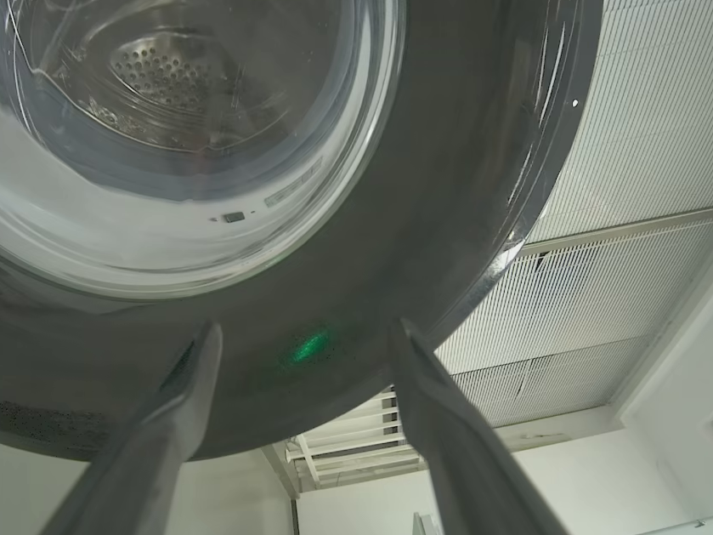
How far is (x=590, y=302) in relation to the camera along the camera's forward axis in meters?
2.353

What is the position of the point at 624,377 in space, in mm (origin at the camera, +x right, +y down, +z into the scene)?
(1802, 748, 2931)

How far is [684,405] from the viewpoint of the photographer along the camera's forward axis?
8.458ft

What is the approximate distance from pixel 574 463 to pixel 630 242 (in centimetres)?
151.0

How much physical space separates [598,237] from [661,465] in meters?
1.719

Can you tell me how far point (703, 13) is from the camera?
4.828 ft

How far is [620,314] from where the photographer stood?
247.2 cm

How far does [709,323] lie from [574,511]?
1.307 meters

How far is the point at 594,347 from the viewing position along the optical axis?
263.0cm

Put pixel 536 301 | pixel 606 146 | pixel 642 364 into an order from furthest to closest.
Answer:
pixel 642 364 > pixel 536 301 > pixel 606 146

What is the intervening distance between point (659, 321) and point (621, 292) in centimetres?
48.4

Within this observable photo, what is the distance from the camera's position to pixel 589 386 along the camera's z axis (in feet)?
9.603

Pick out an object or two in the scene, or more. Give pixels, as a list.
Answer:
- door (437, 179)

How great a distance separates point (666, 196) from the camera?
77.10 inches

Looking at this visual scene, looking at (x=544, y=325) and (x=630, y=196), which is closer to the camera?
(x=630, y=196)

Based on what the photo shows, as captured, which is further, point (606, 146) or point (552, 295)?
point (552, 295)

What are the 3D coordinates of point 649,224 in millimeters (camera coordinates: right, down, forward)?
(1346, -191, 2054)

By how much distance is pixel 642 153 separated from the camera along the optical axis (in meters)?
1.784
